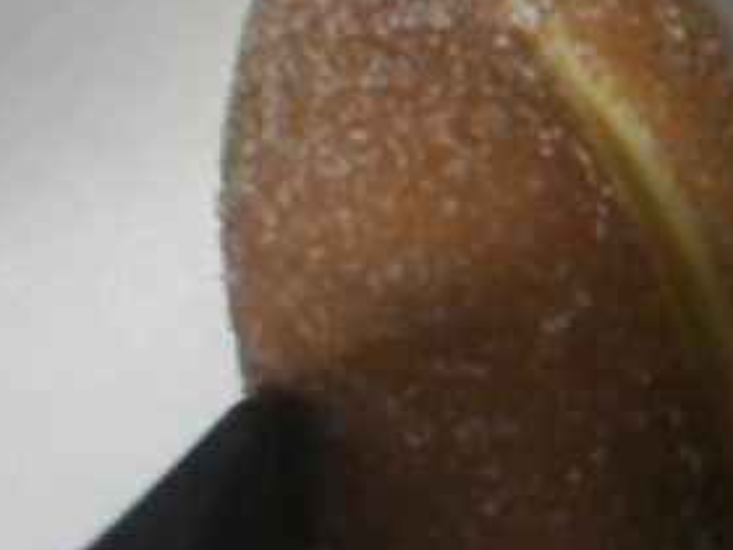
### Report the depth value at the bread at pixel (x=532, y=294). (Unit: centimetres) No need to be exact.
11cm.

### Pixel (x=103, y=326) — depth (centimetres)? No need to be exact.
19cm.

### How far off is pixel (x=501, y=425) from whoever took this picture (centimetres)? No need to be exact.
11cm.

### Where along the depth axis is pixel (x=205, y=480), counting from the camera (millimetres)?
102mm.

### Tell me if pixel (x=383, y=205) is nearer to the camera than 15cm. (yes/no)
Yes.

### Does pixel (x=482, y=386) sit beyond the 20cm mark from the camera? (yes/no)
No.

